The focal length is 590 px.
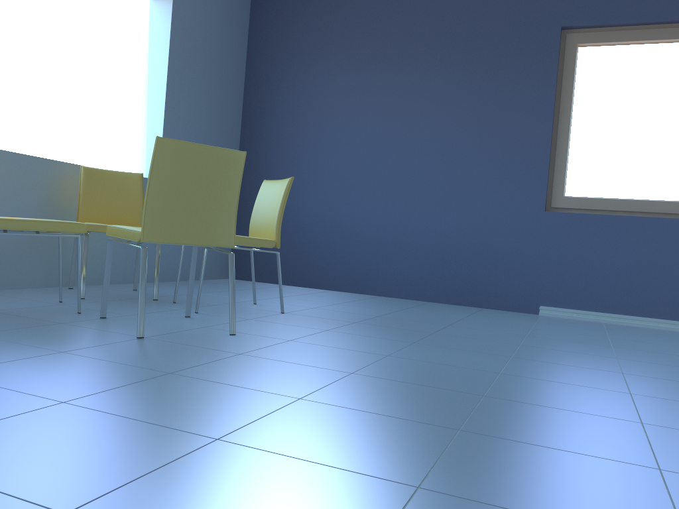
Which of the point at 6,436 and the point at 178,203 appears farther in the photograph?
the point at 178,203

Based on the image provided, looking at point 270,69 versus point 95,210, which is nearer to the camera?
point 95,210

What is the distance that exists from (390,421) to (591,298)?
305cm

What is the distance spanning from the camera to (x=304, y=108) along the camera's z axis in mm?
4739

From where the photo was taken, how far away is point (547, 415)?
1.47 meters

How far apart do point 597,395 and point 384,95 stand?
323 cm

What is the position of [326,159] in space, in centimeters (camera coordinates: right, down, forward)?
(-10, -75, 466)

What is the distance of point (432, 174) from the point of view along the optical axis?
171 inches

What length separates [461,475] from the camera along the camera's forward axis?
3.36ft

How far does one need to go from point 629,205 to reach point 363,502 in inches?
142

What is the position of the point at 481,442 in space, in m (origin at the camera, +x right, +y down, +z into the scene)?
(0.29, 0.39, 1.21)

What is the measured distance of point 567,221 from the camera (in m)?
3.98

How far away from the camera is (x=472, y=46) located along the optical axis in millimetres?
4236

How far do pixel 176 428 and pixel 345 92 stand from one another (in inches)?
151

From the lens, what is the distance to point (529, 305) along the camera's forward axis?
4068 millimetres

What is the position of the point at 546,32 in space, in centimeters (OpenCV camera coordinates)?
(142, -153, 405)

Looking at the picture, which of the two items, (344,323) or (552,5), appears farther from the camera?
(552,5)

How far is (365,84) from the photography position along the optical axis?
454 cm

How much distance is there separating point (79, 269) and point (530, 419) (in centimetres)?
188

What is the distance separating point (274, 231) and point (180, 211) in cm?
89

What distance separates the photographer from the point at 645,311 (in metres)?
3.80

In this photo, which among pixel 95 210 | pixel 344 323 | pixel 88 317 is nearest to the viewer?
pixel 88 317

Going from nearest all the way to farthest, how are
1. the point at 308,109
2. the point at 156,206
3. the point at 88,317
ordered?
the point at 156,206 < the point at 88,317 < the point at 308,109
